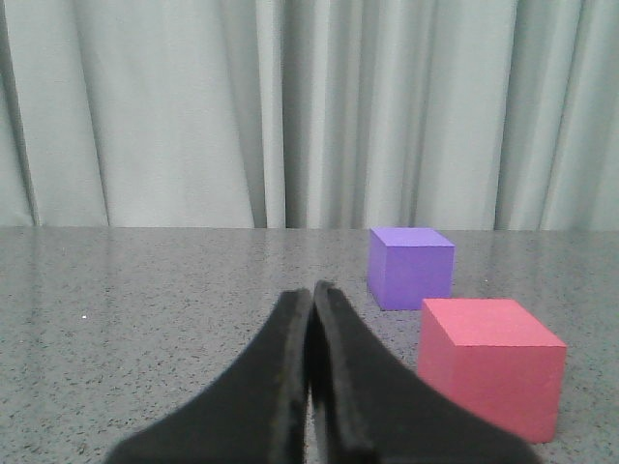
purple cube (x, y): (411, 266)
